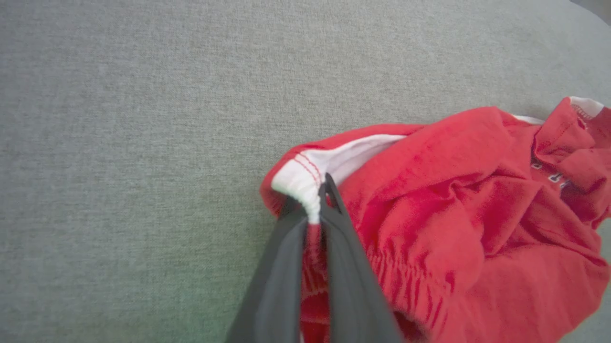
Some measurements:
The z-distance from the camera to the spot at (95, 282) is 0.095 m.
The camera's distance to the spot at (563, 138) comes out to 0.164 m.
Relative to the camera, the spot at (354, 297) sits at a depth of 0.057 m.
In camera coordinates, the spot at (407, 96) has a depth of 0.159 m.
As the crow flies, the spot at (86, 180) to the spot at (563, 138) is 0.302 m.
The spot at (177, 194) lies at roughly 0.111 m from the camera.
